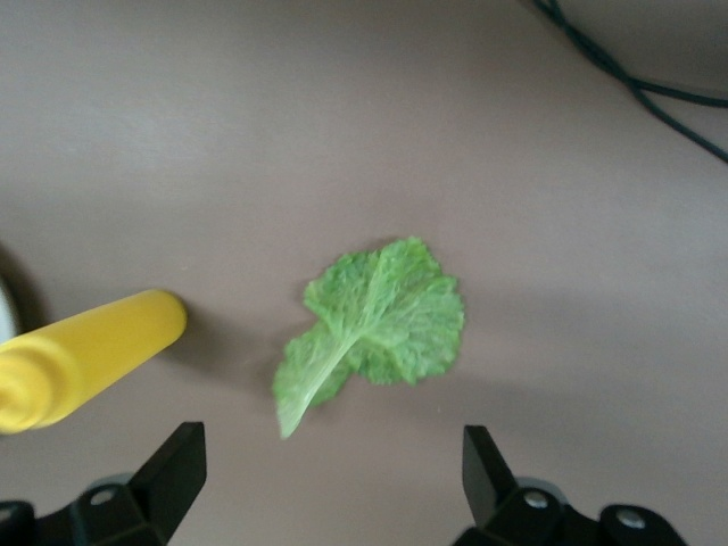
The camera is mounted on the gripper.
Suppose you drive the end effector forward by 14 inches. Would you still come up short of the leaf? (Y/N) N
aligned with the leaf within 1.6 inches? (Y/N) Y
